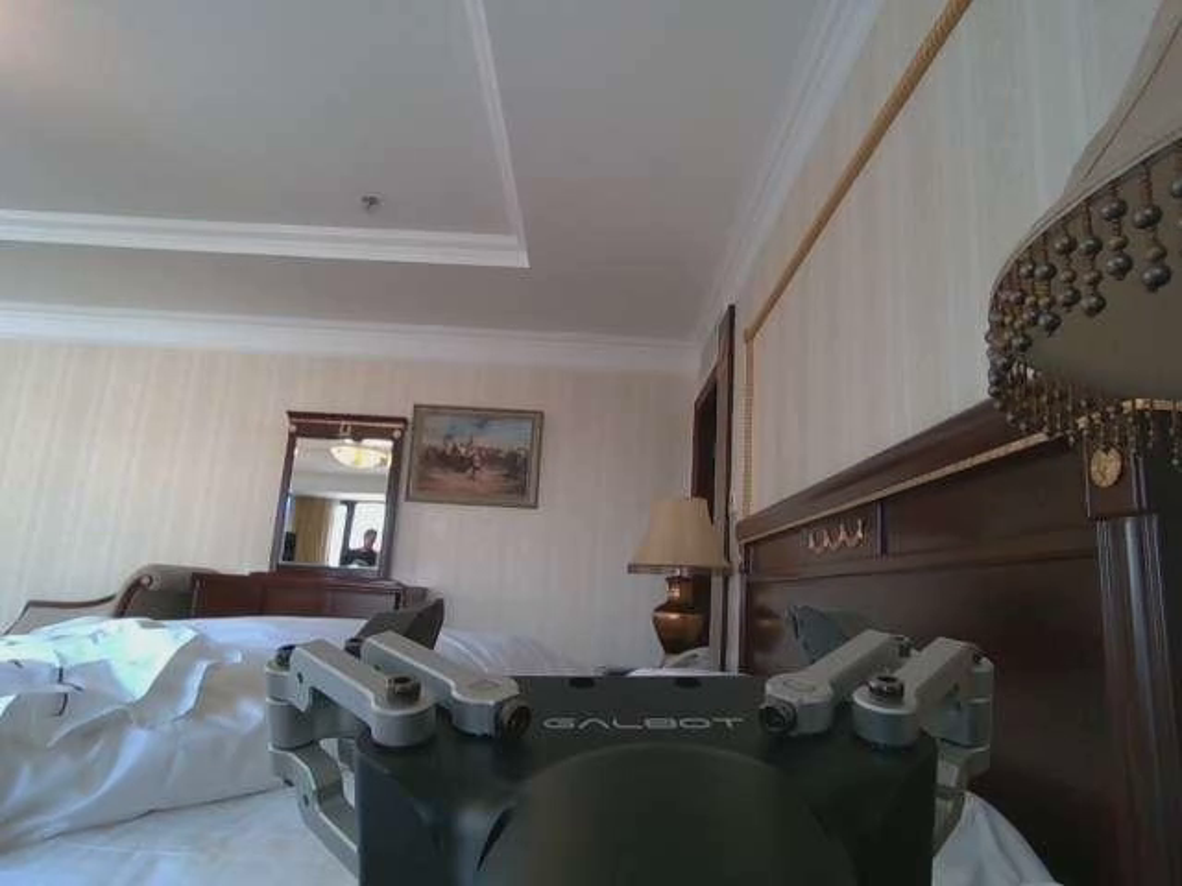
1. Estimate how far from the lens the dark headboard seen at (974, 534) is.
~3.4 feet
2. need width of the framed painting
~2.5 feet
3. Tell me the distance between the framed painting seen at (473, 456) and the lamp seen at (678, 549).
~6.1 feet
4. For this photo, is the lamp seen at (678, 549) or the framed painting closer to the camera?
the lamp
